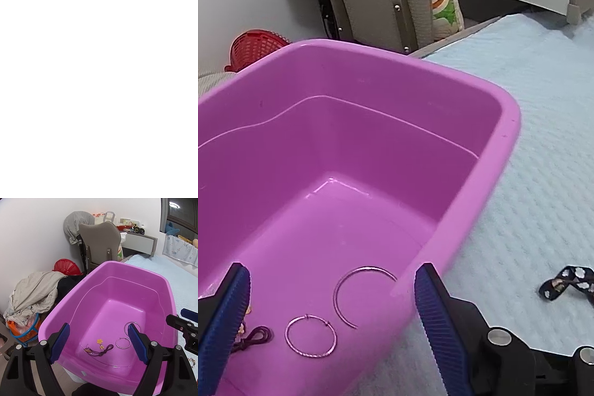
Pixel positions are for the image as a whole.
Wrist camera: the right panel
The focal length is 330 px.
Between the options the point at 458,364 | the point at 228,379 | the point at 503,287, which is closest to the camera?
the point at 458,364

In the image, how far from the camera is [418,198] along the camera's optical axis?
37.0 centimetres

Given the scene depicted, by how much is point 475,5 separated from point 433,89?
0.86 meters

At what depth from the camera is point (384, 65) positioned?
0.29 meters

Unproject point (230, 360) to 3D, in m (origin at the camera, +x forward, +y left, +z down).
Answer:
(0.272, 0.160, 0.168)

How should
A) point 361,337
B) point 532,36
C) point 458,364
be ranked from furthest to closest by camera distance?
point 532,36
point 361,337
point 458,364

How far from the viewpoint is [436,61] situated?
24.68 inches

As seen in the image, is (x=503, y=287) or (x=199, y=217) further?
(x=503, y=287)

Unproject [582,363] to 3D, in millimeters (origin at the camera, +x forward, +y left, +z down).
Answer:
(64, -48, 40)

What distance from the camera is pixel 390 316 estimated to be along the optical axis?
132 millimetres

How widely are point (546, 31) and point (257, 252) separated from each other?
2.947ft

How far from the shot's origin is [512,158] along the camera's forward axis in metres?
0.45

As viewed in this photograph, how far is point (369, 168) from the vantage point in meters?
0.39

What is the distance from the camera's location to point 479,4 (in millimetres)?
902

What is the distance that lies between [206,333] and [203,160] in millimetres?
252

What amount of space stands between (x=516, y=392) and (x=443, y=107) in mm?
253

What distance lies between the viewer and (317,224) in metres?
0.38

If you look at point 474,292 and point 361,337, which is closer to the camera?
point 361,337

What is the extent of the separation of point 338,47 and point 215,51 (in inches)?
39.57

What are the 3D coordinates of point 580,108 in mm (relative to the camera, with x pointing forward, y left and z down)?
(538, -357, -163)

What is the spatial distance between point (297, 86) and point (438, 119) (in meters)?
0.16

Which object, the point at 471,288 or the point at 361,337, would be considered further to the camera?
the point at 471,288

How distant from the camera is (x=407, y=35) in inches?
31.33
